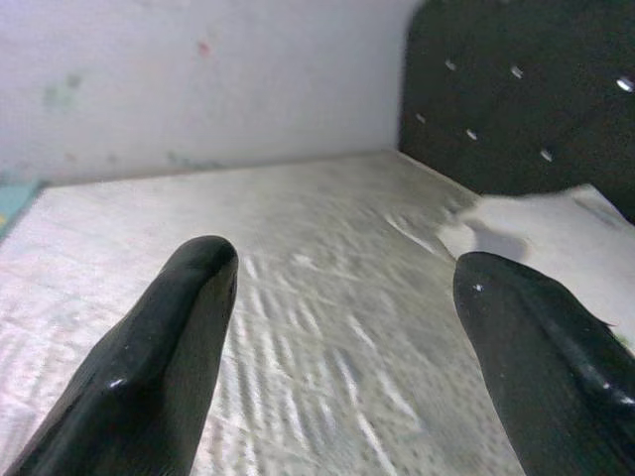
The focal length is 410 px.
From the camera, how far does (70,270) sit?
80.8 centimetres

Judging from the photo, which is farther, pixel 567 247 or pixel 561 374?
pixel 567 247

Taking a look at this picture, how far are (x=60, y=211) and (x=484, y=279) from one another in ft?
3.89

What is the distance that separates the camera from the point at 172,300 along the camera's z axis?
0.07 metres

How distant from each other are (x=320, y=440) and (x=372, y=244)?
1.618 feet

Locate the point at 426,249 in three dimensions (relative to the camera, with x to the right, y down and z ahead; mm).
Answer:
(231, 22, 894)

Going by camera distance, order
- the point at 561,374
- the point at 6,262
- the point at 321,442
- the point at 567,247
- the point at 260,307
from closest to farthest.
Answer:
the point at 561,374 < the point at 321,442 < the point at 567,247 < the point at 260,307 < the point at 6,262

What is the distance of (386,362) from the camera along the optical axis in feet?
1.97

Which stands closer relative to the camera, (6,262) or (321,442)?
(321,442)

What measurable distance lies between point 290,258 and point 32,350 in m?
0.47

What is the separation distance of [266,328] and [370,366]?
18.2cm

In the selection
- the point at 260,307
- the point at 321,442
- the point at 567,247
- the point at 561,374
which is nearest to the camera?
the point at 561,374

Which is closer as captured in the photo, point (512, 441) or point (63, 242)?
point (512, 441)

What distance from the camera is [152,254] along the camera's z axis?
0.86m

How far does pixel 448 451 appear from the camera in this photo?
18.83 inches

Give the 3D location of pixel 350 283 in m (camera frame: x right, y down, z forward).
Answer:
(0.055, 0.084, 0.780)

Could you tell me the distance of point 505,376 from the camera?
81 mm

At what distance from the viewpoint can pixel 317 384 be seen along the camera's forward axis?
564 millimetres

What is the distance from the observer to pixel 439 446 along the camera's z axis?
483 mm

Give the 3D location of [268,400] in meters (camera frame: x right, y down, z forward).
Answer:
(-0.072, 0.216, 0.540)

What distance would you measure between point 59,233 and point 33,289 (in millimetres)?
225

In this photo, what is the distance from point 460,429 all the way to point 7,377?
0.63 m

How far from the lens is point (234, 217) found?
101.6cm
